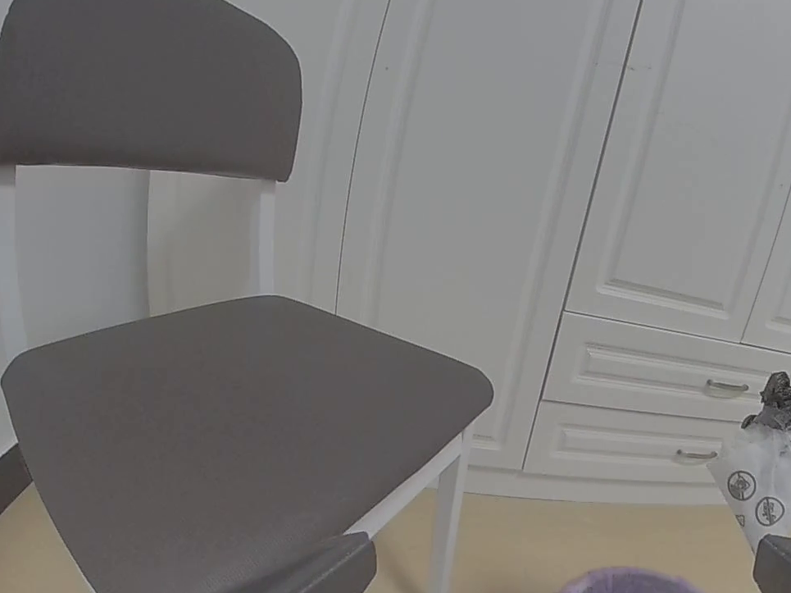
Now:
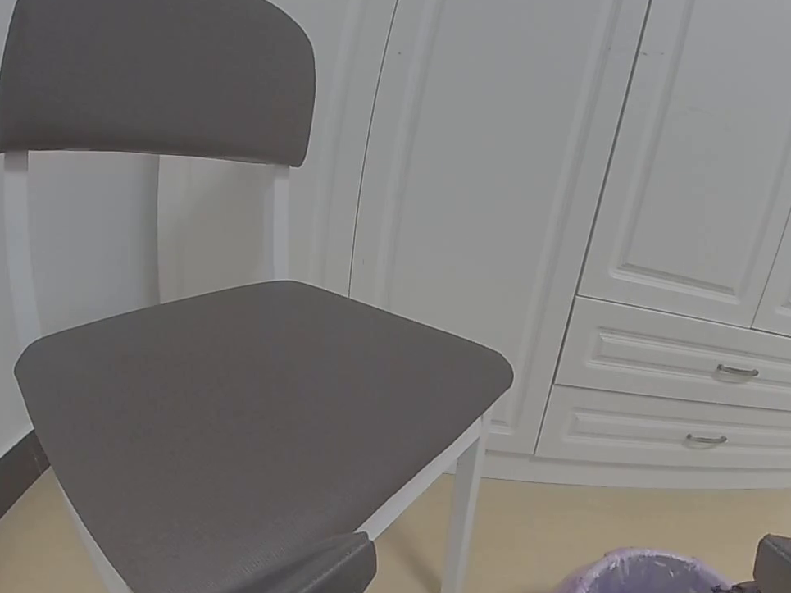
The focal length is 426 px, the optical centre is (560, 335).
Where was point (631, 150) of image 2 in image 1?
[618, 165]
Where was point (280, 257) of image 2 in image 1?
[266, 272]
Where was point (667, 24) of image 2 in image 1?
[655, 39]
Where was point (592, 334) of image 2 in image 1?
[579, 350]
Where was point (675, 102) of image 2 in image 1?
[662, 117]
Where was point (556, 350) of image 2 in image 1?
[544, 366]
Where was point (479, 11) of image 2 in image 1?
[467, 26]
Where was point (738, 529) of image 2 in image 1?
[726, 547]
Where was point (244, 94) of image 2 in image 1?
[230, 110]
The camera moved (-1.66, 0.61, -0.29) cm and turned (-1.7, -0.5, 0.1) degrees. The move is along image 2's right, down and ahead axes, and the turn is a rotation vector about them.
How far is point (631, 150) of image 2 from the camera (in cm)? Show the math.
In image 1: (618, 165)
Lens distortion: too large to triangulate
Depth: about 69.4 cm
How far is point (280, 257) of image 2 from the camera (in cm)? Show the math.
In image 1: (266, 272)
Lens distortion: too large to triangulate
Depth: about 52.8 cm
